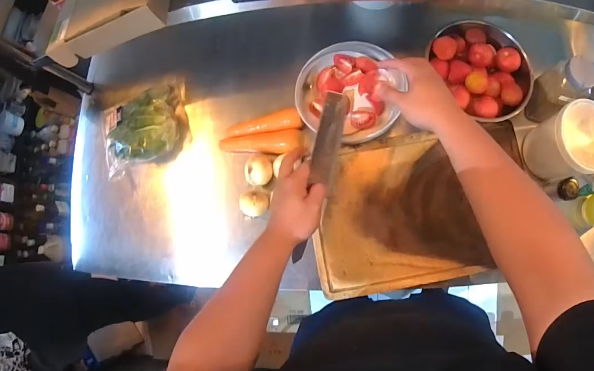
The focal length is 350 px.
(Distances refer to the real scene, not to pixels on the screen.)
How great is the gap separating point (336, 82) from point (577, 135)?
0.547 metres

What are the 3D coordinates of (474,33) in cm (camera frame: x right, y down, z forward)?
(35.5, -32.5, 60.8)

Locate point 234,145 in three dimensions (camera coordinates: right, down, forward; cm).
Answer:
(-13.7, -8.6, 74.6)

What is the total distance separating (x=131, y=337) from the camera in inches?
52.78

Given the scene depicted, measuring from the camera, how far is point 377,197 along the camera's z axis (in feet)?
2.175

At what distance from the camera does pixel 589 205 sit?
0.564m

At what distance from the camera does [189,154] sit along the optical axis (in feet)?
6.470

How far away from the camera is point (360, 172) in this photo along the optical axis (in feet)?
2.215

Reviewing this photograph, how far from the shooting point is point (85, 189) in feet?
2.785

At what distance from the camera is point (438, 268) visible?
632 mm

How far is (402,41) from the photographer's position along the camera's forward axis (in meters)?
0.820

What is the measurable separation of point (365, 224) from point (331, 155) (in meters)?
0.164

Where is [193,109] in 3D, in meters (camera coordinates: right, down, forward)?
(-0.608, -0.432, 1.921)

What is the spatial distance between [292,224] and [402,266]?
0.259 meters

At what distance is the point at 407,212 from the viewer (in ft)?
2.132
